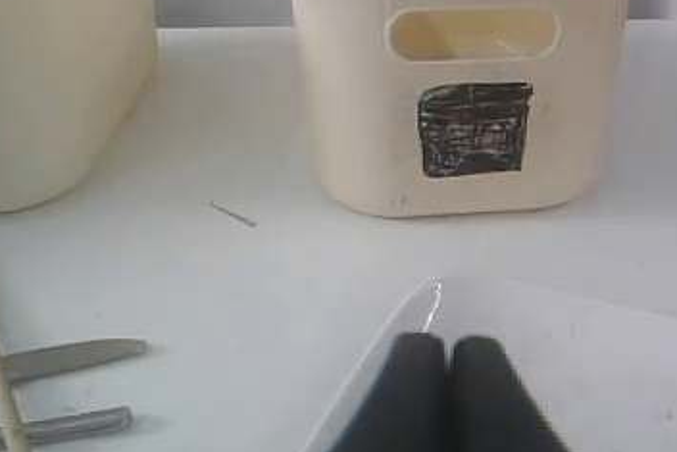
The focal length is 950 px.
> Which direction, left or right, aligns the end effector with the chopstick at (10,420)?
With respect to the fingers, the chopstick at (10,420) is located on the left.
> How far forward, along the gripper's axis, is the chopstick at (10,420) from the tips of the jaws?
Ignoring sideways offset, the chopstick at (10,420) is ahead of the fingertips along the tool axis by 19.0cm.
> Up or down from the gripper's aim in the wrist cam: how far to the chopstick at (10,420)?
Viewed through the wrist-mounted camera, the chopstick at (10,420) is displaced vertically from the gripper's boresight by 14.1cm down.
